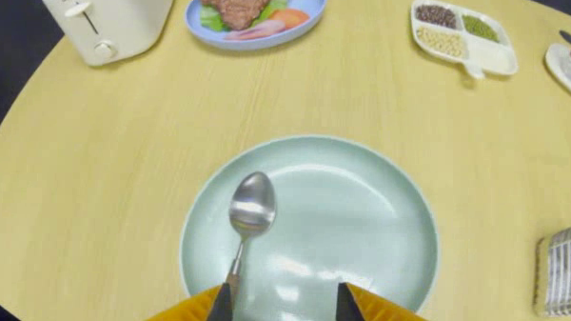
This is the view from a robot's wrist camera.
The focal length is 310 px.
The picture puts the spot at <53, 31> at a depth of 594 mm.
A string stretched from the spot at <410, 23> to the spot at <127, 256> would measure 509 mm.
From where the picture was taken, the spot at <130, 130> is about 327 mm away.
